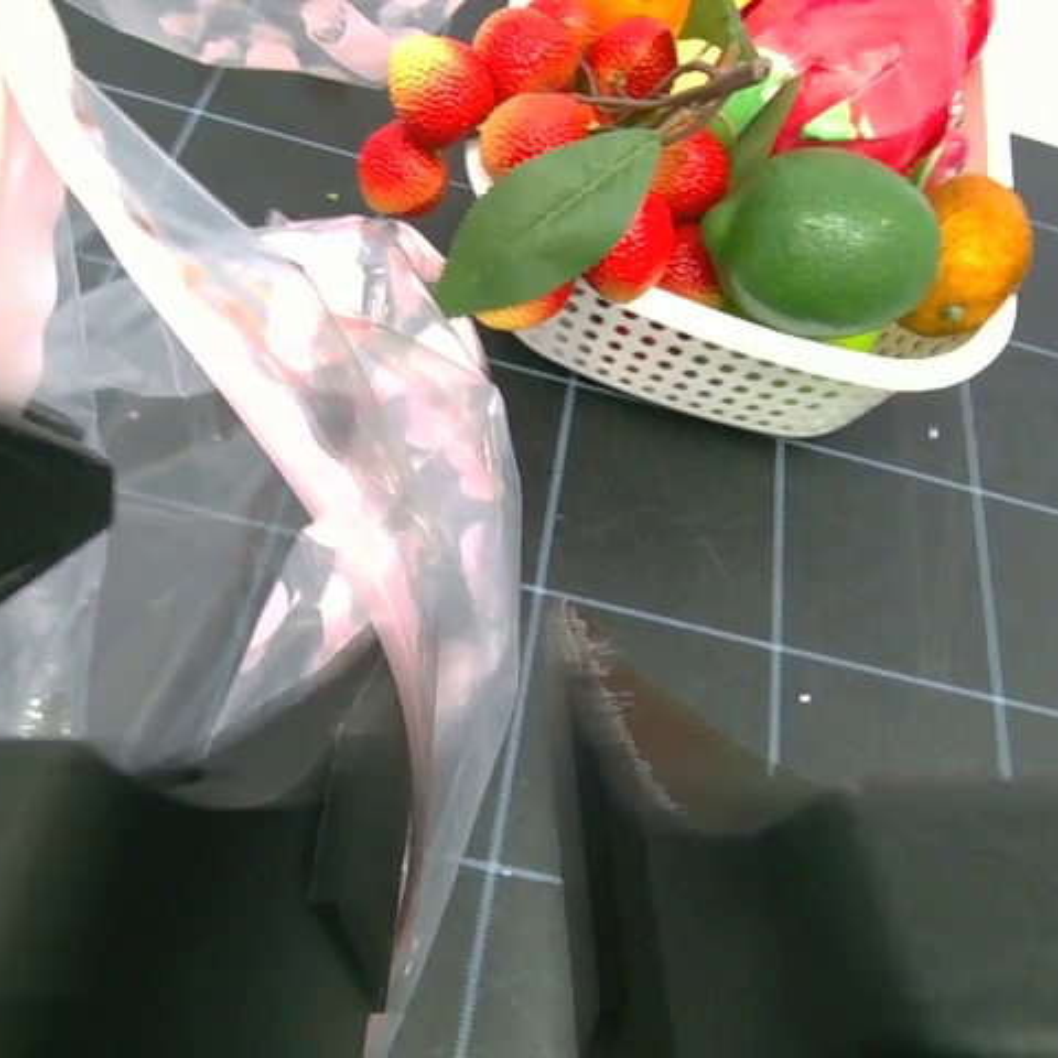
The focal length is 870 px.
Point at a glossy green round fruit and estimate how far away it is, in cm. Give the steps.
Position in the image: (825, 247)
Endpoints: (756, 170), (892, 320)
Span in pixels = sqrt((892 - 756)^2 + (320 - 170)^2) = 202 px
Actual span: about 7.2 cm
Depth = focal length * actual span / span in pixels = 870 * 7.2 / 202 = 31.0 cm
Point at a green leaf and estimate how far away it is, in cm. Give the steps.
Position in the image: (560, 210)
Endpoints: (440, 280), (658, 161)
Span in pixels = sqrt((658 - 440)^2 + (280 - 161)^2) = 248 px
Actual span: about 8.1 cm
Depth = focal length * actual span / span in pixels = 870 * 8.1 / 248 = 28.4 cm
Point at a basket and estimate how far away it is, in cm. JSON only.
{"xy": [666, 351], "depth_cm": 35.1}
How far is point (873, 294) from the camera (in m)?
0.296
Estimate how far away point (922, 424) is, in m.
0.433
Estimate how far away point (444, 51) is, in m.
0.304
